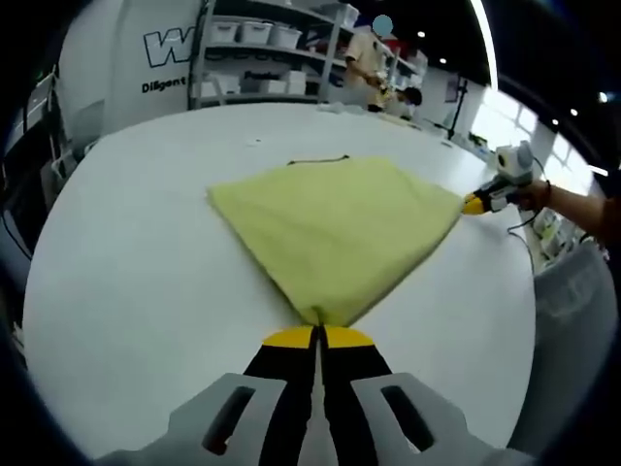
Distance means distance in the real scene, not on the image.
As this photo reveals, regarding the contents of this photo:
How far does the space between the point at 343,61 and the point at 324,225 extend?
2.845m

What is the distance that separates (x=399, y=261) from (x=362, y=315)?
0.222 feet

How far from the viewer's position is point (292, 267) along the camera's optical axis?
15.3 centimetres

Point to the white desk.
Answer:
[126, 262]

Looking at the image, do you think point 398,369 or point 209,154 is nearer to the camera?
point 398,369

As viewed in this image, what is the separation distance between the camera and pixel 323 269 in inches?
6.02

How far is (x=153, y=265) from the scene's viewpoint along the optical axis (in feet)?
0.447

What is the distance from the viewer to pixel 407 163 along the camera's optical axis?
1.492 ft

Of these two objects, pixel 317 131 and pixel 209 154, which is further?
pixel 317 131

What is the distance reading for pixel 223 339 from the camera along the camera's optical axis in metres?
0.111

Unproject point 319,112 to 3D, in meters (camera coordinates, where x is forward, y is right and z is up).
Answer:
(0.824, 0.022, 0.547)

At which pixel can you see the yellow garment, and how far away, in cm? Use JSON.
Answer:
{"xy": [335, 228], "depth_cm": 19.8}

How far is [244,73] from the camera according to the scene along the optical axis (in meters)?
1.898

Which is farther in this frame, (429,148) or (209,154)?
(429,148)

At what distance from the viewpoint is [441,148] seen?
0.874 meters

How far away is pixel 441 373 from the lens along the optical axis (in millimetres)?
108

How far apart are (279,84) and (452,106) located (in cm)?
189.5

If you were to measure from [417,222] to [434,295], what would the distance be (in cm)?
10.6

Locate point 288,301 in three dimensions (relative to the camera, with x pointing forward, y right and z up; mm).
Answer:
(142, -19, -50)
